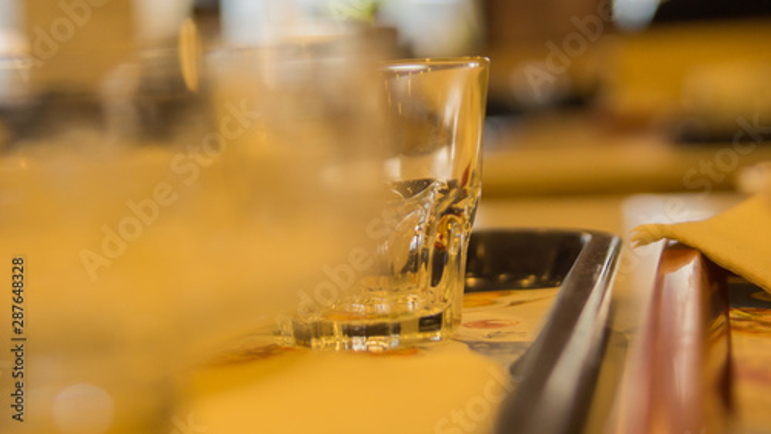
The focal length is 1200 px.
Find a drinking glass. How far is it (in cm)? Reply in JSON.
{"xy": [407, 218], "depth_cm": 38.3}
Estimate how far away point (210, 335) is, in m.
0.290
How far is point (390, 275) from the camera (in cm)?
38.0
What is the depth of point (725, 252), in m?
0.434
